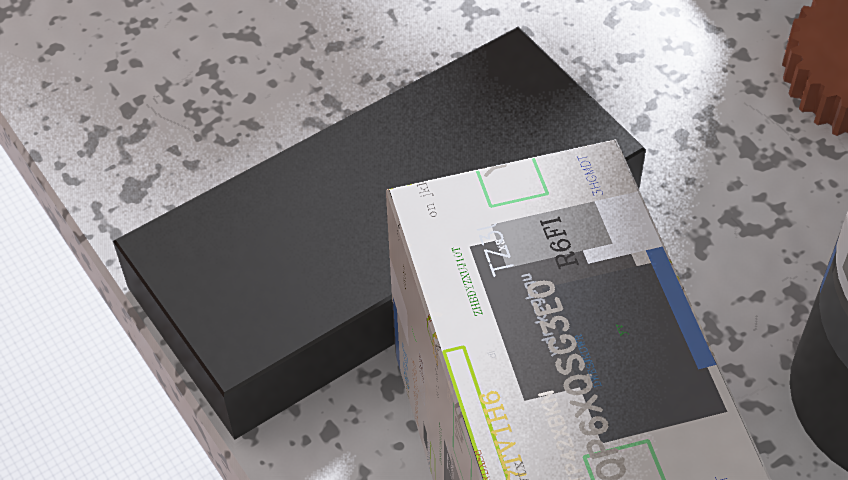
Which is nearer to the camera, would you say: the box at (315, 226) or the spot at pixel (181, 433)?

the box at (315, 226)

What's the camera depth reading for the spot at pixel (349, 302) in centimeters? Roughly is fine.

about 39 centimeters

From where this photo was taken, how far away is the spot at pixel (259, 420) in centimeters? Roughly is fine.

about 39 centimeters

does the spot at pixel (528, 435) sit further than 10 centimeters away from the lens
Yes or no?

yes

